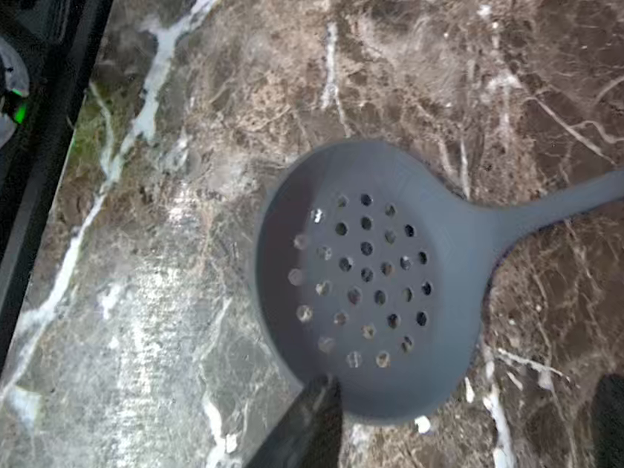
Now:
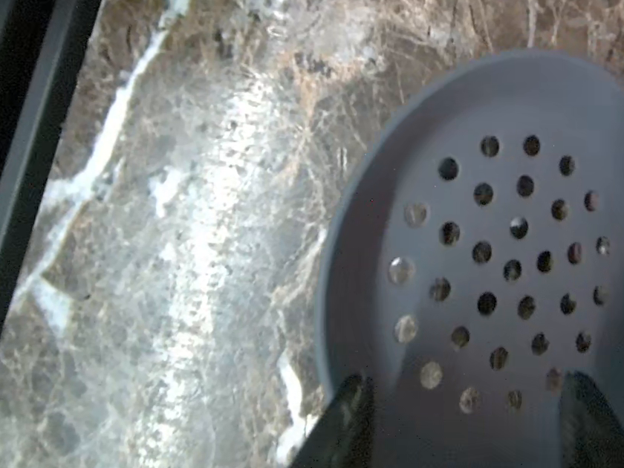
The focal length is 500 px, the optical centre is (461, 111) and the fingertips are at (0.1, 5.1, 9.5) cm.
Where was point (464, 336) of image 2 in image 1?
[343, 319]
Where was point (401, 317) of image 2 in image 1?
[302, 308]
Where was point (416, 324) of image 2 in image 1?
[311, 312]
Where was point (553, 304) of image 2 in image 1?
[397, 295]
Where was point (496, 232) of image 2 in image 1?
[354, 254]
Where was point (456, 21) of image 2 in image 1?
[300, 150]
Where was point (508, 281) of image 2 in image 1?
[366, 282]
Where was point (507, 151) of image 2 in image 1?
[351, 203]
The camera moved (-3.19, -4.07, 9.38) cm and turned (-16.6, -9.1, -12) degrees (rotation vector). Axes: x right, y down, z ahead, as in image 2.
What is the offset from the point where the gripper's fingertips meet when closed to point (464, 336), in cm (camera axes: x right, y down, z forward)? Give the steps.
Match in image 1: (343, 319)
Lens distortion: small
With the camera's turn undone = (343, 319) rotated by (16.6, 9.1, 12) degrees = (407, 143)
Disparity in y = 143 − 336 = -193 px
Pixels from centre = 143 − 111 = 32 px
Depth = (focal length × move down − pixels from centre × move ahead) ÷ disparity = (500 × (-4.07) − 32 × 9.38) ÷ (-193) = (-2035 − 300.16) ÷ (-193) = -2335.16 ÷ (-193) = 12.1 cm
Right of the camera ≈ 0.1 cm
Down from the camera ≈ 5.1 cm
Offset = (right, down, depth) − fingertips = (0.1, 5.1, 12.1) − (0.1, 5.1, 9.5) = (0.0, 0.0, 2.6) cm
Would the fingertips close on that exact spot? no
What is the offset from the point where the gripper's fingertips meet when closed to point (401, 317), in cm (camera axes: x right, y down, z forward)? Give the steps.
Match in image 1: (302, 308)
Lens distortion: small
With the camera's turn undone = (302, 308) rotated by (16.6, 9.1, 12) degrees = (373, 125)
Disparity in y = 125 − 317 = -192 px
Pixels from centre = 125 − 111 = 14 px
Depth = (focal length × move down − pixels from centre × move ahead) ÷ disparity = (500 × (-4.07) − 14 × 9.38) ÷ (-192) = (-2035 − 131.32) ÷ (-192) = -2166.32 ÷ (-192) = 11.3 cm
Right of the camera ≈ -1.3 cm
Down from the camera ≈ 4.3 cm
Offset = (right, down, depth) − fingertips = (-1.3, 4.3, 11.3) − (0.1, 5.1, 9.5) = (-1.4, -0.8, 1.8) cm
Would the fingertips close on that exact spot? no
